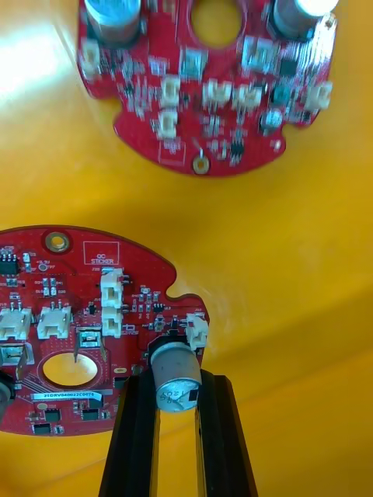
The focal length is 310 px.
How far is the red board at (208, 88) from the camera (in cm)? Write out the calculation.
True span ≈ 8.0 cm
Edge pixels: (87, 88), (306, 88)
Apparent span = 306 − 87 = 219 px
Depth = focal length × true span ÷ apparent span = 310 × 8.0 ÷ 219 = 11.3 cm
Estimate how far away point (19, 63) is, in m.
0.107
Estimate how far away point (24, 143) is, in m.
0.117
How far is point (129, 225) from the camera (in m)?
0.135
